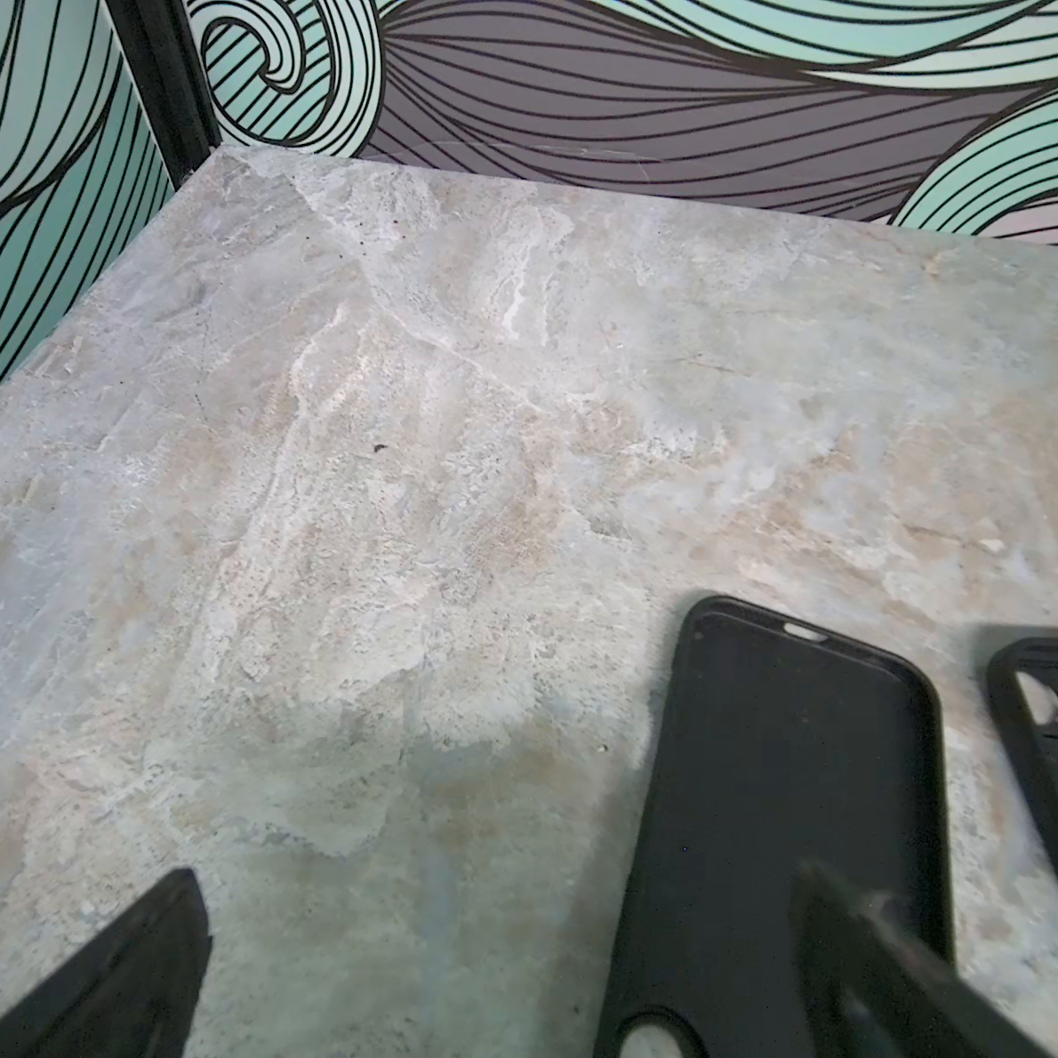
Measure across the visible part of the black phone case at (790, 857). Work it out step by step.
True size ≈ 7.8 cm
Opposite edges: (639, 827), (949, 890)
Size in the image = √((949 - 639)² + (890 - 827)²) = 316 px
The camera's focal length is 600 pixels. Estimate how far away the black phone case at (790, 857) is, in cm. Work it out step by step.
Distance = focal length × true size / size in the image = 600 × 7.8 / 316 = 14.8 cm
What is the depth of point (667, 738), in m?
0.171
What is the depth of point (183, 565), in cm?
20.4
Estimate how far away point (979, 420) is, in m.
0.254
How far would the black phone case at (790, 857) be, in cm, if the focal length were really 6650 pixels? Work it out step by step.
Distance = focal length × true size / size in the image = 6650 × 7.8 / 316 = 164.1 cm
